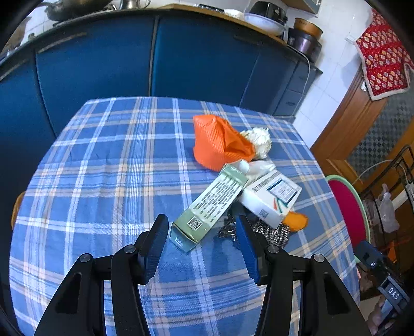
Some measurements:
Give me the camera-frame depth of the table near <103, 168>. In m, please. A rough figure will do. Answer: About 0.19 m.
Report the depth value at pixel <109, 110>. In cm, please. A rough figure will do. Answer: 28 cm.
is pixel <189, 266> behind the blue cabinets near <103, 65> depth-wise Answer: no
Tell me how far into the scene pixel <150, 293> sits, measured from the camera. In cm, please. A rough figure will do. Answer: I'd say 12 cm.
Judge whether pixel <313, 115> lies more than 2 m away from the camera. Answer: no
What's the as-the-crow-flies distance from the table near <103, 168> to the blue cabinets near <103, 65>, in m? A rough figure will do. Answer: Looks like 0.37 m.
